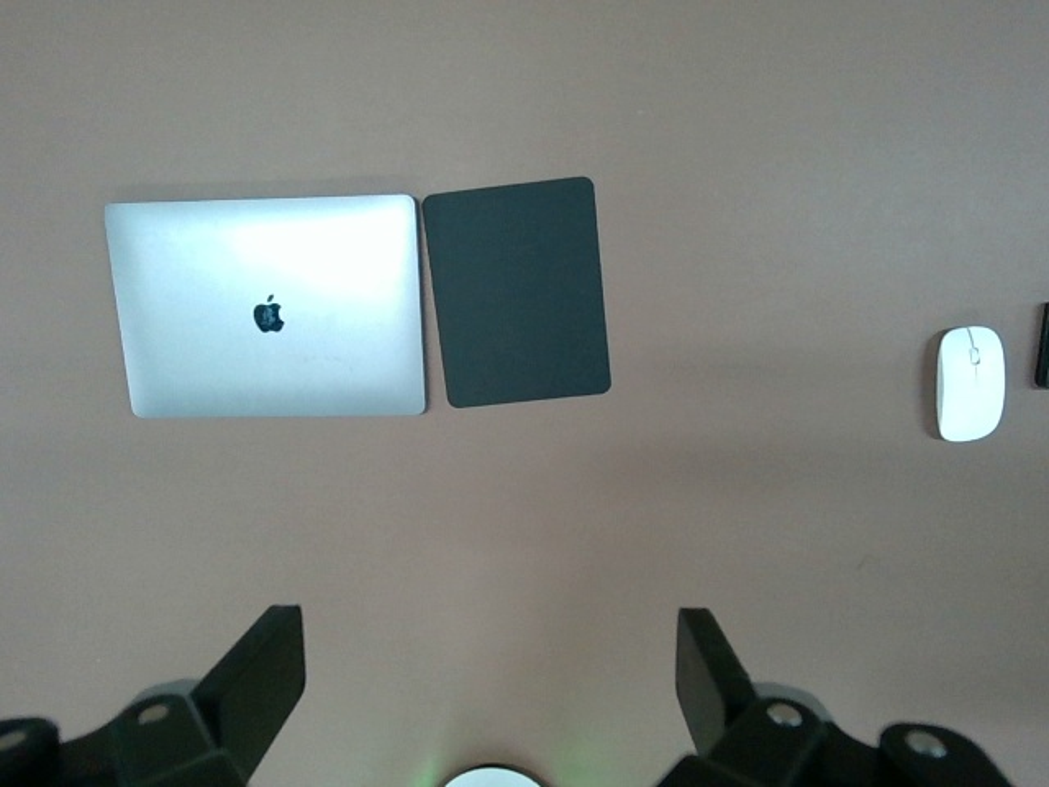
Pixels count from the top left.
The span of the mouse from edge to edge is 61 mm.
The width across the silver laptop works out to 211 mm.
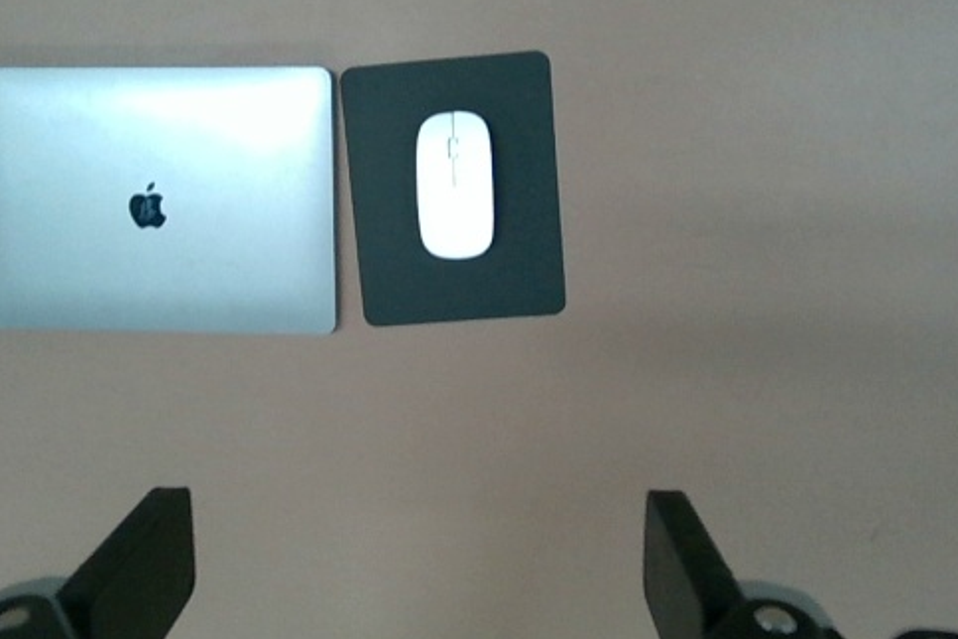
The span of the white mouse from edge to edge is 58 mm.
